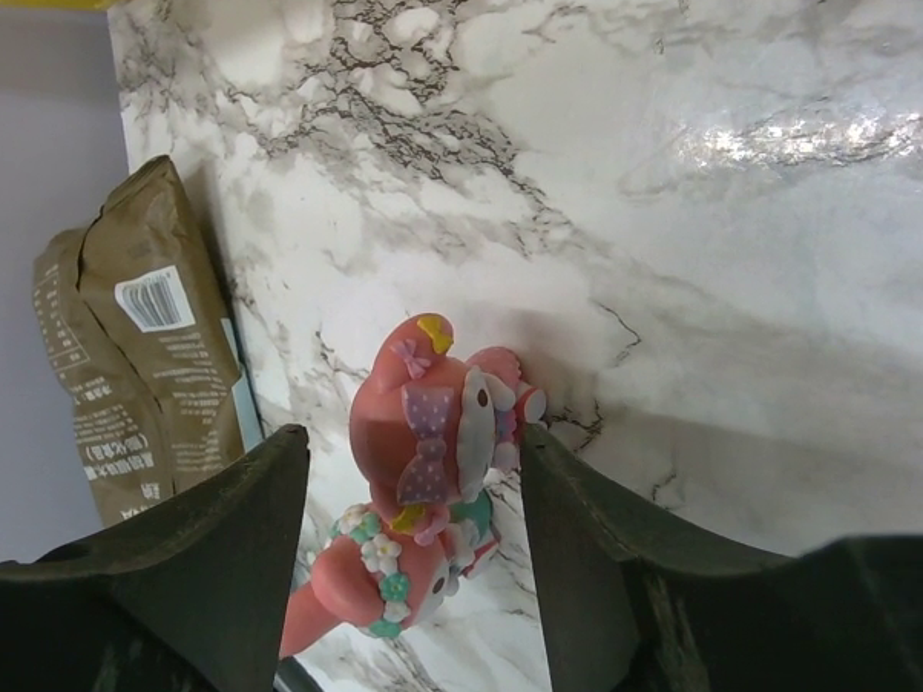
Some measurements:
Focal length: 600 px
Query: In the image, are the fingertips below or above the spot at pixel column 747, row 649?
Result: In the image, the fingertips are above the spot at pixel column 747, row 649.
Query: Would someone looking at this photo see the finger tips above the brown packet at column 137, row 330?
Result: No.
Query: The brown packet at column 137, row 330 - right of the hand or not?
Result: No
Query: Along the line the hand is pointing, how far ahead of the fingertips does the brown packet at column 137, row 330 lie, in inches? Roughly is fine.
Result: The brown packet at column 137, row 330 is 6 in ahead.
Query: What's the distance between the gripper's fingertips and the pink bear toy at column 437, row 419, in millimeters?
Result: 11 mm in a straight line.
